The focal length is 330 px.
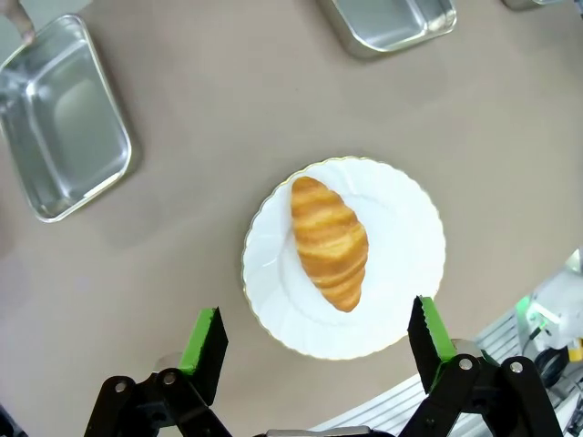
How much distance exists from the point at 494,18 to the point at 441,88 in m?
0.157

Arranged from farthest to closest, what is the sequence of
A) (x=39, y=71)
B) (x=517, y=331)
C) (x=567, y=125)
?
(x=517, y=331)
(x=567, y=125)
(x=39, y=71)

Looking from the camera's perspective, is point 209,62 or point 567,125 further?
point 567,125

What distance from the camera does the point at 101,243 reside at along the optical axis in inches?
12.48

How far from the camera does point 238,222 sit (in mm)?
331

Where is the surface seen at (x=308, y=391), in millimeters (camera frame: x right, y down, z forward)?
(21, 212, 378)

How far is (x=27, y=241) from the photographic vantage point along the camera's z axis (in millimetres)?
303

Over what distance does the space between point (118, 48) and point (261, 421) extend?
0.479 m

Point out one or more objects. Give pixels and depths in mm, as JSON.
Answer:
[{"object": "bread", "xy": [330, 243], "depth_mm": 294}]

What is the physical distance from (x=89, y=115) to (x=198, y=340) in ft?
0.962

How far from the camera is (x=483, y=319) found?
15.47 inches

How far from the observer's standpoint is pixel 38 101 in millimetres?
275

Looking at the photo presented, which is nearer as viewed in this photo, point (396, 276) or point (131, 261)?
point (131, 261)

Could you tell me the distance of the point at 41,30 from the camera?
0.215 m

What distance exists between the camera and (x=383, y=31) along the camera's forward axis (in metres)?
0.312

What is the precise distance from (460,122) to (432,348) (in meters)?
0.322

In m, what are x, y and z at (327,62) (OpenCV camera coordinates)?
(0.037, -0.166, 0.313)

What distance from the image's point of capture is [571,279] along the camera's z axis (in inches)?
19.79
